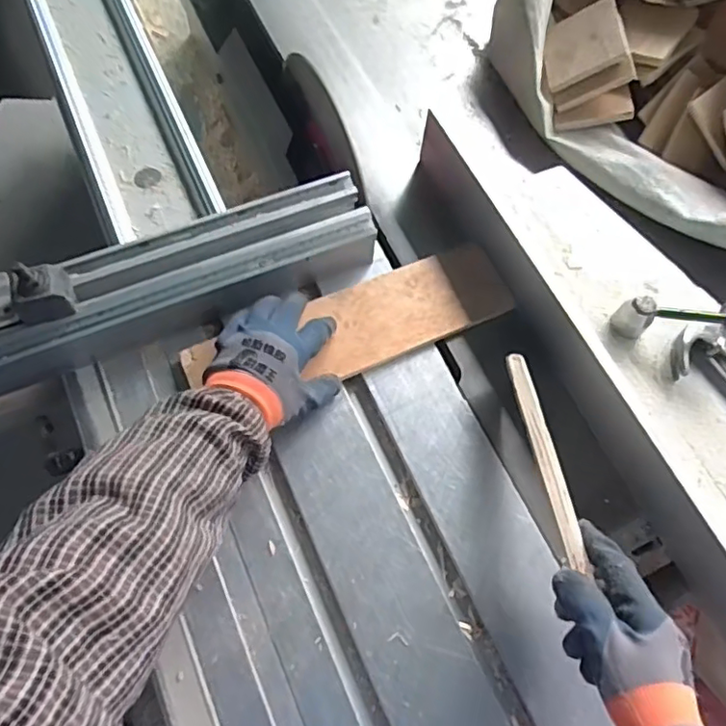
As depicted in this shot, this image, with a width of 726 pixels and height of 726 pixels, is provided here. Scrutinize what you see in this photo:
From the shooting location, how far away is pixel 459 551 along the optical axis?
530 millimetres

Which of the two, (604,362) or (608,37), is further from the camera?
(608,37)

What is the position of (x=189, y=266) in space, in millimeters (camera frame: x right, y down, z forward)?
(-170, -95, 580)

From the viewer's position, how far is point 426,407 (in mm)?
584

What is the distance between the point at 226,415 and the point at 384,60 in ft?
1.92

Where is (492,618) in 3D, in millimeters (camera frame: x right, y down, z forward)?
(112, 221, 507)

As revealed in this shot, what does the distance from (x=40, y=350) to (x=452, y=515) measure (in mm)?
403

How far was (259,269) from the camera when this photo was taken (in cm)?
58.1

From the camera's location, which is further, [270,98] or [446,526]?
[270,98]

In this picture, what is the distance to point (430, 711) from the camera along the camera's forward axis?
18.93 inches

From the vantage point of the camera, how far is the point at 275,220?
1.980ft

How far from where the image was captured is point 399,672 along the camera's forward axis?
0.49 m

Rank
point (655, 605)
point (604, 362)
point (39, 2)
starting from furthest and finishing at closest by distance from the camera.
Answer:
1. point (39, 2)
2. point (604, 362)
3. point (655, 605)

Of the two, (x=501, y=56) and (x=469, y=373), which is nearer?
(x=469, y=373)

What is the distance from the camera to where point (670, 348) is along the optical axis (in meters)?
0.57

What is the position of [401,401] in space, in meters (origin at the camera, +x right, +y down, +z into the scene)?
(0.038, 0.038, 0.585)

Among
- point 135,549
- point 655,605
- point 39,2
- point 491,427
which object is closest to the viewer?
point 135,549

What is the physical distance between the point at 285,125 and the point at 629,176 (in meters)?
0.44

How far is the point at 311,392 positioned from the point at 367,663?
0.23 meters

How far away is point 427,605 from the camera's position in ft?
1.67

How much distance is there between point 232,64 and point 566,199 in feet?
1.79

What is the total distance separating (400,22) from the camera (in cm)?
82.4

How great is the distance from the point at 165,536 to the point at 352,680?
237mm
